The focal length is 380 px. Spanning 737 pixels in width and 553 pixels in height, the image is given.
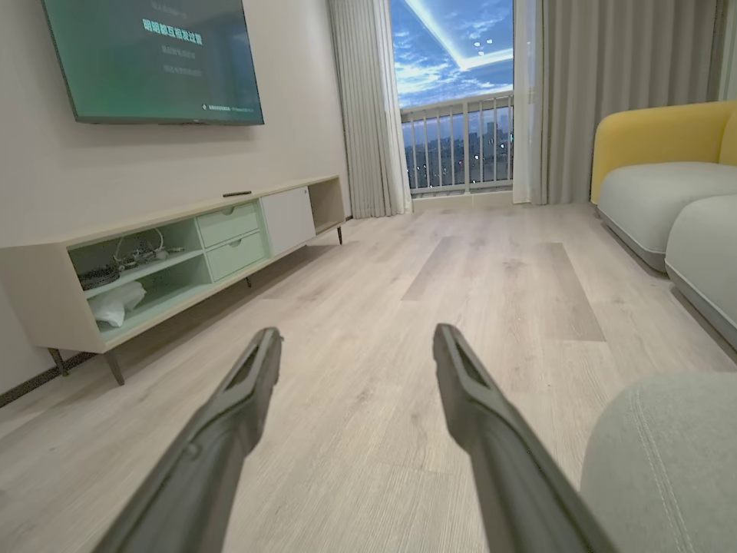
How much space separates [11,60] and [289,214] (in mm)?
1250

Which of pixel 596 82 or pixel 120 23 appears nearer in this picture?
pixel 120 23

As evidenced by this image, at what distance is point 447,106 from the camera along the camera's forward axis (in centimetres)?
349.3

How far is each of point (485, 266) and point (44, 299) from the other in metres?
1.781

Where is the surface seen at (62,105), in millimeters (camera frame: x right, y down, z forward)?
(-1105, -619, 1305)

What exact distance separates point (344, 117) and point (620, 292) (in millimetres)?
2820

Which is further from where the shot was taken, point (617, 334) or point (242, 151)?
point (242, 151)

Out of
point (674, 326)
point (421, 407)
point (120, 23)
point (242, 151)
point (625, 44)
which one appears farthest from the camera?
point (625, 44)

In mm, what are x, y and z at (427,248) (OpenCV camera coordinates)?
(368, -170, 2382)

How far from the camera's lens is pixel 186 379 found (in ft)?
4.061

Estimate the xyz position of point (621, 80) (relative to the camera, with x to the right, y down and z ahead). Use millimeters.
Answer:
(1902, -1476, 2882)

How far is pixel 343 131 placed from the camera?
3.587 meters

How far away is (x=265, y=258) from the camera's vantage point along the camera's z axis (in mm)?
1922

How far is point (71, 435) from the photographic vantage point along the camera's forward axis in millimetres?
1011

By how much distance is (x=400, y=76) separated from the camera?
3.508 meters

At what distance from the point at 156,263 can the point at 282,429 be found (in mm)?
829

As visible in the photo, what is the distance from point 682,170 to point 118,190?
246.7 cm

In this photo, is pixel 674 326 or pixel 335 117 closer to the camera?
pixel 674 326

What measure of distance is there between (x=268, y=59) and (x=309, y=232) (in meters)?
1.231

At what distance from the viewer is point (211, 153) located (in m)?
2.005

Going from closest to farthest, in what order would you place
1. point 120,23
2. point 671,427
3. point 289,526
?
point 671,427 → point 289,526 → point 120,23

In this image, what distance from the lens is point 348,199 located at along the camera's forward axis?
3681 millimetres

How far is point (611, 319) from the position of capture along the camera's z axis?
4.135 feet
